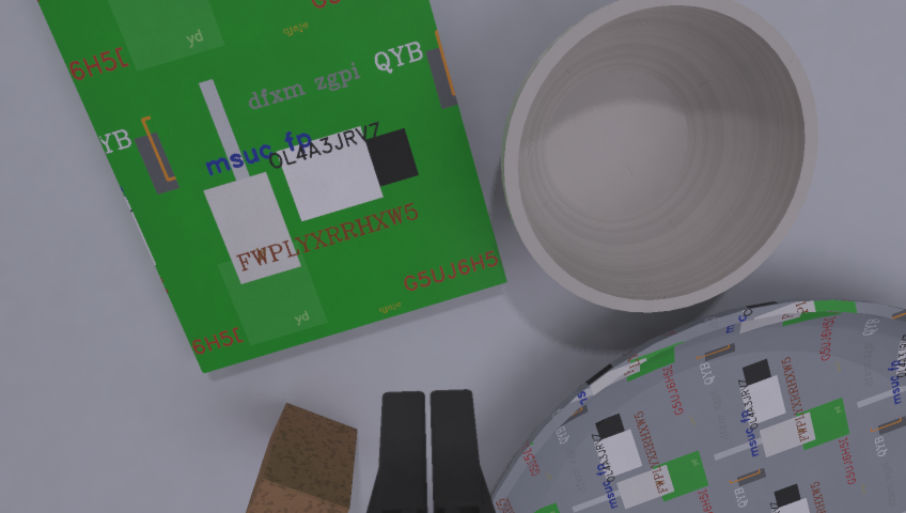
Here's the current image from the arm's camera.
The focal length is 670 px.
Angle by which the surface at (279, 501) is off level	0 degrees
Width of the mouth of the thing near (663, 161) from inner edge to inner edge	9 centimetres
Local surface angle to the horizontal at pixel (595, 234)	54 degrees
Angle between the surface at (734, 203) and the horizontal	69 degrees
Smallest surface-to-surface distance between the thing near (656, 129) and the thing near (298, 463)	11 centimetres
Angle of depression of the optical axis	73 degrees
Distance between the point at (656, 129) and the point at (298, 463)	18 centimetres
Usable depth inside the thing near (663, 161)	5 centimetres
